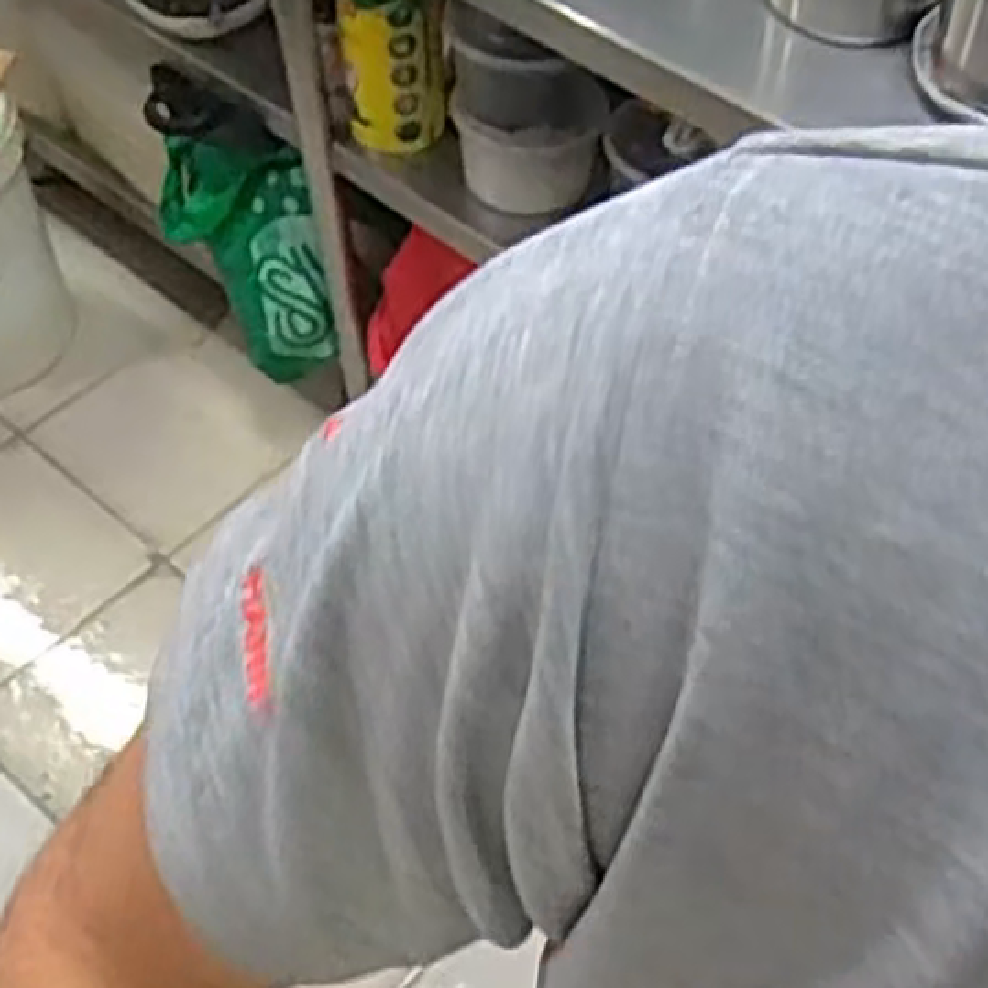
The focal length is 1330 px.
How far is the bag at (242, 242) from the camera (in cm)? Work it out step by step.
Endpoints: (226, 137), (273, 381)
Real span: about 29.2 cm
Span in the image = sqrt((273 - 226)^2 + (381 - 137)^2) = 248 px
Depth = focal length * real span / span in the image = 1330 * 29.2 / 248 = 156.6 cm
